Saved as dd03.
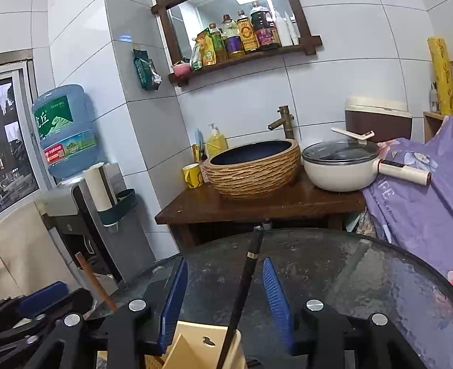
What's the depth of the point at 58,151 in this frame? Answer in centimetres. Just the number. 72.0
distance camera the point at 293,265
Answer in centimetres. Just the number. 44.7
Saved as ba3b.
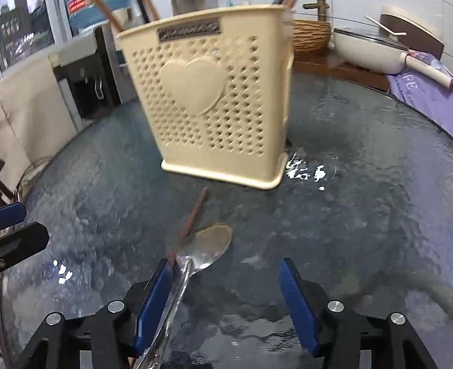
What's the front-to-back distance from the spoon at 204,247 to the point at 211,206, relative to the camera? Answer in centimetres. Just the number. 3.2
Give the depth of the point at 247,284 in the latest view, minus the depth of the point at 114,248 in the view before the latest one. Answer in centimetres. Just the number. -71.2
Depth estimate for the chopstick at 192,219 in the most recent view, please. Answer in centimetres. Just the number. 19.4
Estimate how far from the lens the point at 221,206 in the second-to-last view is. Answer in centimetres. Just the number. 83.1
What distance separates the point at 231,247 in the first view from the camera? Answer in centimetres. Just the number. 57.8
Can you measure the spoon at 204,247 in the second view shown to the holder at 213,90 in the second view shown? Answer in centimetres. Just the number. 12.1
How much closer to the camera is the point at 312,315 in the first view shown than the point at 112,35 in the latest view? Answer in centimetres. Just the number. 57.8
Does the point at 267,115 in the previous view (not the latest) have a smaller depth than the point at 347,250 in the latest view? No
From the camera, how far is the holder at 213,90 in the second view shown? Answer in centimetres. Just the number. 16.2
